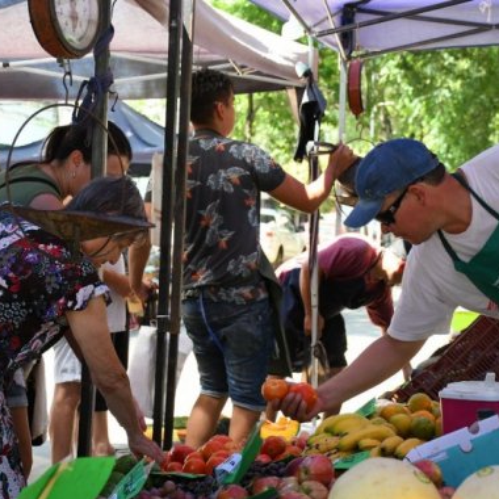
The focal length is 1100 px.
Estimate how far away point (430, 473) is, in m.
2.271
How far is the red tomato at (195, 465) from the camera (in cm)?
296.6
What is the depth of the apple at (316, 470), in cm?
256.8
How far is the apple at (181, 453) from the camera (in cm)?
318.9
